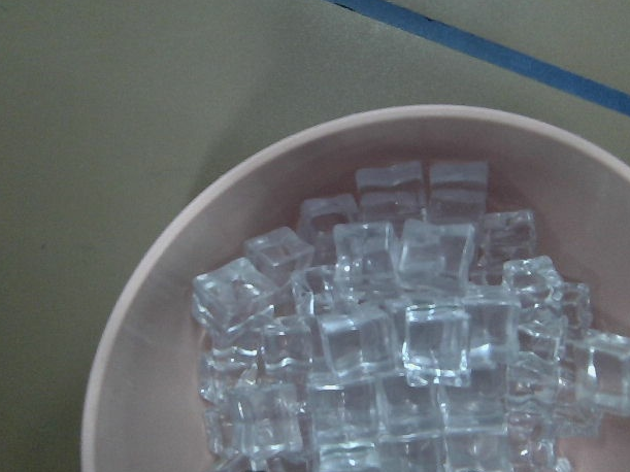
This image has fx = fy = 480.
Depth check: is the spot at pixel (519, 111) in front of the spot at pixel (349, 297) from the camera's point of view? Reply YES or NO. NO.
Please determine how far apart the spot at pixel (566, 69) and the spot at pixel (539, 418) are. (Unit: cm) ~16.6 centimetres.
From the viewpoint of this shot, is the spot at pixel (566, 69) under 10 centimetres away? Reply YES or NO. NO.
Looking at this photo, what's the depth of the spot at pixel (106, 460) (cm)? ~14.0 centimetres.
